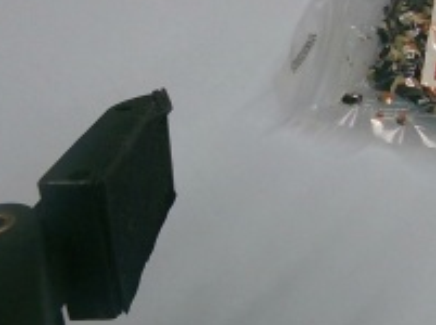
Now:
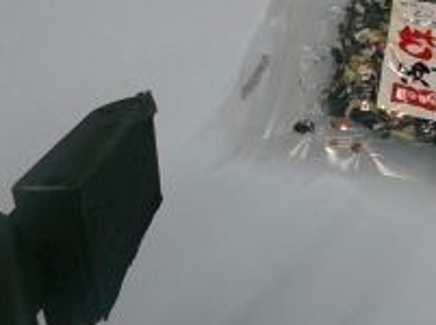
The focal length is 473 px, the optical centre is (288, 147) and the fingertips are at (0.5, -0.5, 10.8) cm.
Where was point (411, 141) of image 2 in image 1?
out of view
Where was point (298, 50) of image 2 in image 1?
[344, 29]
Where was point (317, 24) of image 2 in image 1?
[363, 6]
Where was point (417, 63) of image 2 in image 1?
out of view
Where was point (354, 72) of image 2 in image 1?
[399, 51]
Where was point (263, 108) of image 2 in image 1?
[311, 82]
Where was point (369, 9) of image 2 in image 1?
out of view
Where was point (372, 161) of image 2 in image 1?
[416, 133]
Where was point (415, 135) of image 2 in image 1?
out of view
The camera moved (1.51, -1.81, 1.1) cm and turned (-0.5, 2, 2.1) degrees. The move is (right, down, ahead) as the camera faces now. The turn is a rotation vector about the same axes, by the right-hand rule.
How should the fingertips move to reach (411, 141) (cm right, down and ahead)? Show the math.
Same point in image 1: out of view, so can't triangulate
Depth by eye ≈ 23.0 cm
Right of the camera = (x - centre x) * depth / focal length = (411 - 288) * 23.0 / 473 = 6.0 cm
Down from the camera = (y - centre y) * depth / focal length = (141 - 147) * 23.0 / 473 = -0.3 cm
From the fingertips = (right, down, depth) - fingertips = (6.0, -0.3, 23.0) - (0.5, -0.5, 10.8) = (5.5, 0.2, 12.2) cm
Is that point where the fingertips would close? no
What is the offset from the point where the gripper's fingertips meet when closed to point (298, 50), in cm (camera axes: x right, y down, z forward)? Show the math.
Same point in image 1: (344, 29)
Lens distortion: small
Without the rotation = (344, 29) rotated by (0.5, -2, -2.1) degrees = (323, 23)
Parallax in y = 23 - 50 = -27 px
Pixels from centre = 23 - 147 = -124 px
Depth = (focal length * move down - pixels from centre * move ahead) / parallax = (473 * (-1.81) - (-124) * 1.1) / (-27) = (-856.13 - (-136.4)) / (-27) = -719.73 / (-27) = 26.7 cm
Right of the camera = (x - centre x) * depth / focal length = (298 - 288) * 26.7 / 473 = 0.6 cm
Down from the camera = (y - centre y) * depth / focal length = (50 - 147) * 26.7 / 473 = -5.5 cm
From the fingertips = (right, down, depth) - fingertips = (0.6, -5.5, 26.7) - (0.5, -0.5, 10.8) = (0.1, -5.0, 15.9) cm
Is that point where the fingertips would close? no
